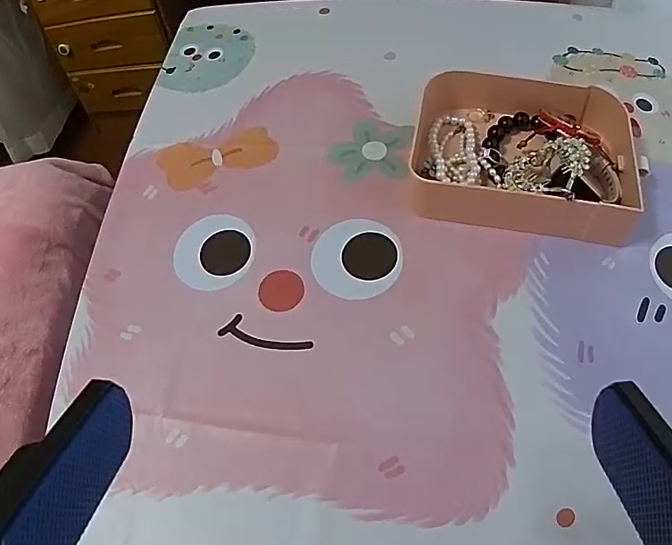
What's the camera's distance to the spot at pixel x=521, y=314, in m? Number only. 0.377
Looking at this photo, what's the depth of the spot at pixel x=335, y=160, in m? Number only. 0.462
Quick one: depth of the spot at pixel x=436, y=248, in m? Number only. 0.410
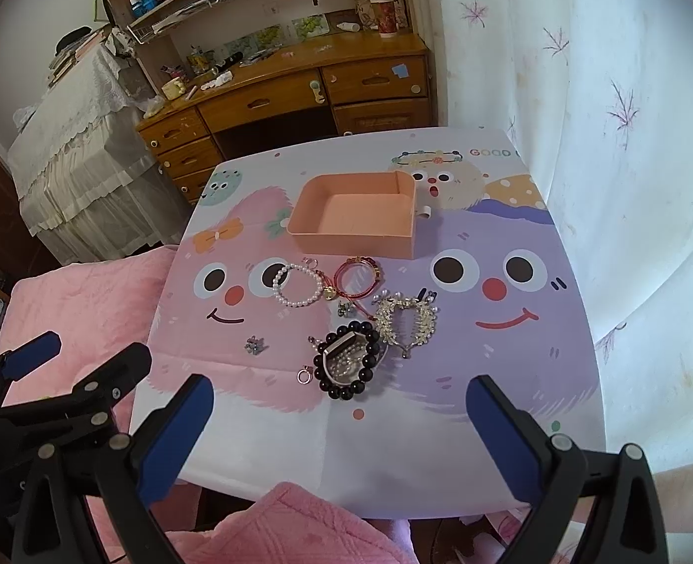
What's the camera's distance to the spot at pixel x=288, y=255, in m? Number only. 0.458
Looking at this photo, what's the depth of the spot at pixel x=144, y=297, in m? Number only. 0.675
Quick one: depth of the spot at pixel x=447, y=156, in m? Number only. 0.509
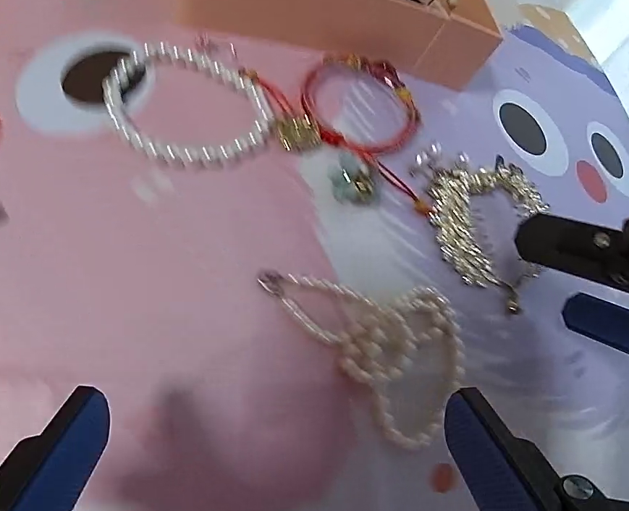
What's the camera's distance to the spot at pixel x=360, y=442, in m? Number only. 0.158
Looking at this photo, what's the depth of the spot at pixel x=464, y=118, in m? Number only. 0.243
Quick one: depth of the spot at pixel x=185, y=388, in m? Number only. 0.146
